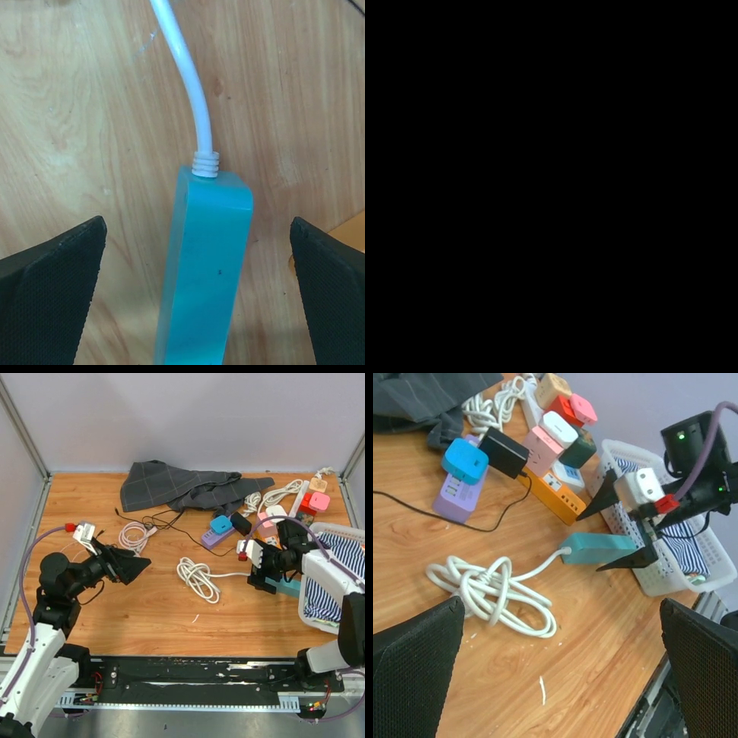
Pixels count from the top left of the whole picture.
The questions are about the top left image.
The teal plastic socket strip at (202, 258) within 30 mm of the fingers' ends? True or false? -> true
